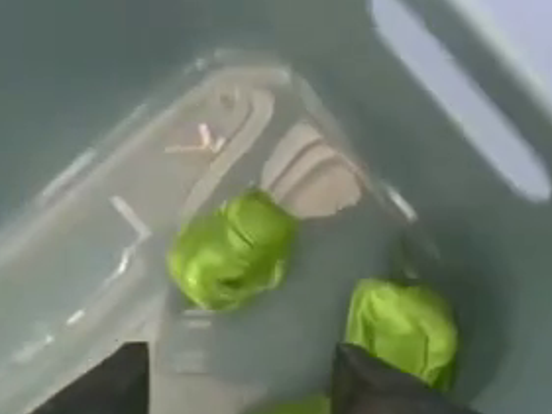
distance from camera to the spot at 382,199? 180 mm
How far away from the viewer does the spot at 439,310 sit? 172 mm
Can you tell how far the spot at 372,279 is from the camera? 180 mm
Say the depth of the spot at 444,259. 178 mm
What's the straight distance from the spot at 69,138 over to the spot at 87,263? 39 mm
